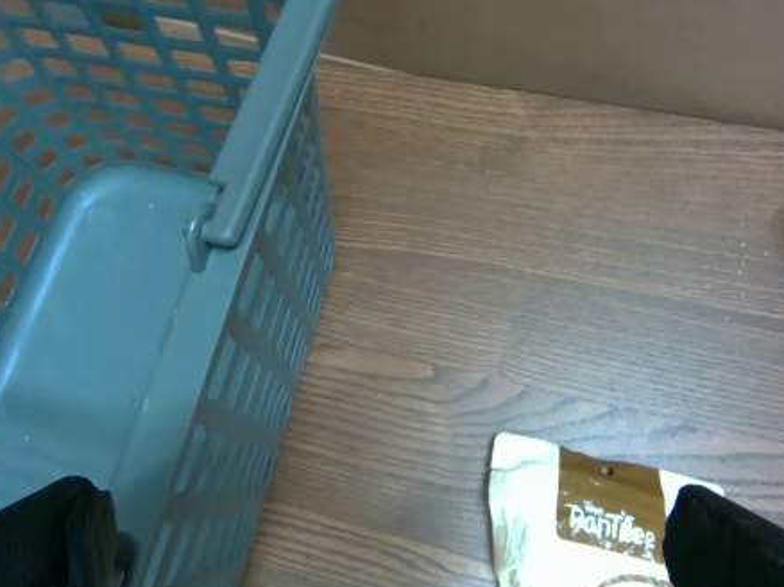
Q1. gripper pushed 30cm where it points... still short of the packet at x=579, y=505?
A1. No

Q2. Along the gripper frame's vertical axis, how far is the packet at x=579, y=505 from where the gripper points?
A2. 20.3cm down

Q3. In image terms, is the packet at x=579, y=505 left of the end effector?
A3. No

